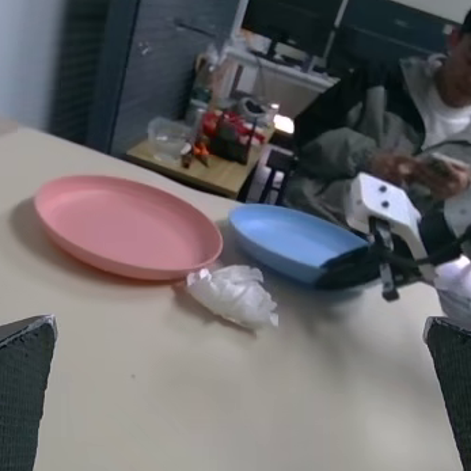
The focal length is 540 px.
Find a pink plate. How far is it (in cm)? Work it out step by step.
Pixel: (124, 227)
Opposite edges: (35, 203), (220, 253)
Apparent size = sqrt((220 - 35)**2 + (253 - 203)**2) = 192 px
Actual size ~ 18.4 cm
Depth = focal length * actual size / apparent size = 540 * 18.4 / 192 = 51.8 cm
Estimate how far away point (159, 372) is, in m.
0.384
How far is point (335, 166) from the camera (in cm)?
133.3
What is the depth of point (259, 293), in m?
0.467
